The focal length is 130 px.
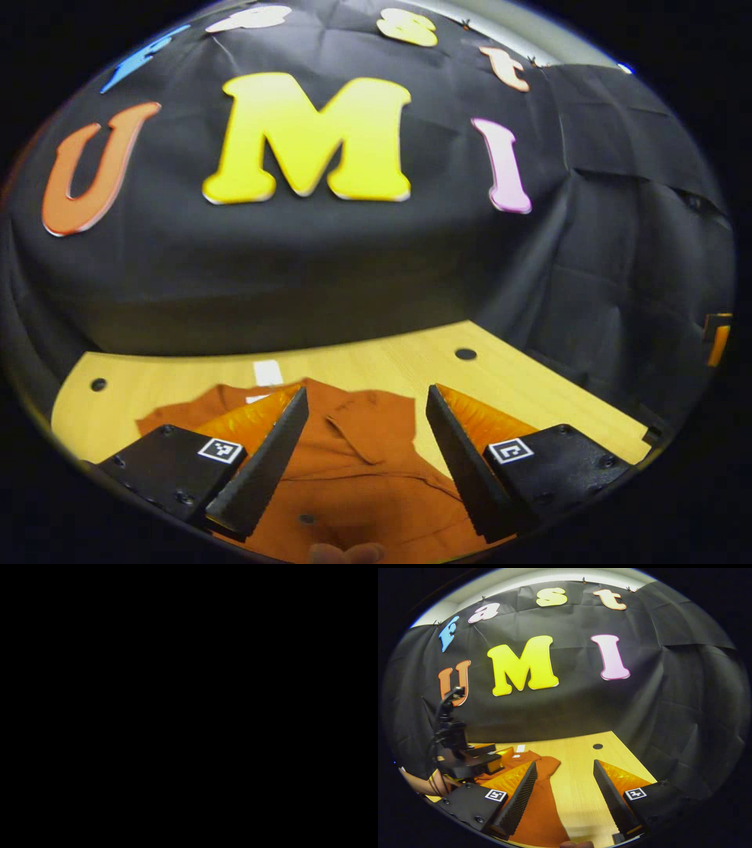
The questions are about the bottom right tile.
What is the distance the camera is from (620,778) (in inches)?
3.62

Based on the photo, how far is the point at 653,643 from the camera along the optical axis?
22.40 inches

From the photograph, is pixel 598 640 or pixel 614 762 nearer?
pixel 614 762

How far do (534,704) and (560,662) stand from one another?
0.911 feet

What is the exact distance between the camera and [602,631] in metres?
0.569

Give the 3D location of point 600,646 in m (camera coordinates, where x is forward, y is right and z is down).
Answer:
(0.582, 0.190, -0.382)

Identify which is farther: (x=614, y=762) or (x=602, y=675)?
(x=602, y=675)

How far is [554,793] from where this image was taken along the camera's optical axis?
34.3 centimetres

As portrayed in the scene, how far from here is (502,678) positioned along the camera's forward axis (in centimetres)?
57.5

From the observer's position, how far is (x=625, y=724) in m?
0.732

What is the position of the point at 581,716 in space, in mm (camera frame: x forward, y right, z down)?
(688, 88, 55)

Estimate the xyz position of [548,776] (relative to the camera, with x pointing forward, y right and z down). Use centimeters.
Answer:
(42.6, -6.5, 31.3)

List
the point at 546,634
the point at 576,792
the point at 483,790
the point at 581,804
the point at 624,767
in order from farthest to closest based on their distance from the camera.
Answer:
the point at 546,634 > the point at 624,767 > the point at 576,792 > the point at 581,804 > the point at 483,790

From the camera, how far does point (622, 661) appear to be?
1.982ft

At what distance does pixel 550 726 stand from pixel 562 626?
2.161 ft

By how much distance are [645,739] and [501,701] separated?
985mm

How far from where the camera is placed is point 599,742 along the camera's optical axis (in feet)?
2.134

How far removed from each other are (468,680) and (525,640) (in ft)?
1.377

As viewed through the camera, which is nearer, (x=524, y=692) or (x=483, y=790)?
(x=483, y=790)

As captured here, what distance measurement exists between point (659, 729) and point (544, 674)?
0.834 m

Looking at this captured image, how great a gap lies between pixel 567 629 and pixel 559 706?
0.488 metres

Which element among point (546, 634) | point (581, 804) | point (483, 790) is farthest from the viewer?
point (546, 634)

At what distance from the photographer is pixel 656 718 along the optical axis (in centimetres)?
69.5
